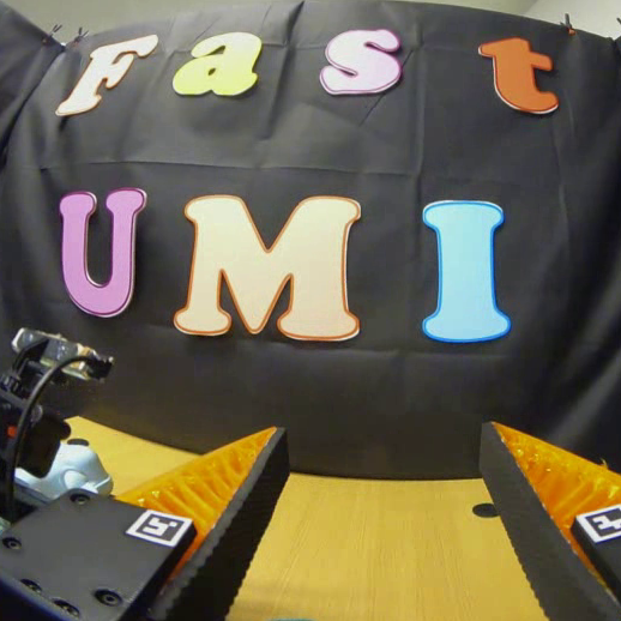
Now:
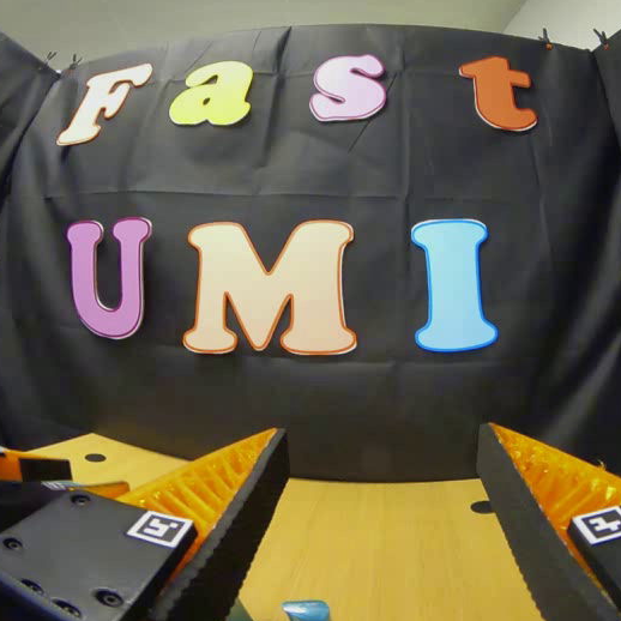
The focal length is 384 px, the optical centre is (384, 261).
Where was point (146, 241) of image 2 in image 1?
[140, 213]
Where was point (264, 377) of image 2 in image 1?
[259, 362]
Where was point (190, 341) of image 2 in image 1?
[181, 321]
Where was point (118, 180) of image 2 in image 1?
[114, 150]
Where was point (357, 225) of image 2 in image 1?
[365, 203]
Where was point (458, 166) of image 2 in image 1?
[475, 145]
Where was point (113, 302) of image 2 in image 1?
[103, 278]
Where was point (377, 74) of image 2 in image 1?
[392, 49]
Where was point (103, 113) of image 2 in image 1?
[105, 83]
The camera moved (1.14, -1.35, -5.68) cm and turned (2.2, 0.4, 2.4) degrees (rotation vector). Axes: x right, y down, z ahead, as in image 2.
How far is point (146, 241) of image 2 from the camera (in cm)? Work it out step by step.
In image 1: (140, 213)
Lens distortion: too large to triangulate
Depth ≈ 77.8 cm
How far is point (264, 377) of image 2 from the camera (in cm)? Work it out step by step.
In image 1: (259, 362)
Lens distortion: too large to triangulate
Depth ≈ 76.4 cm
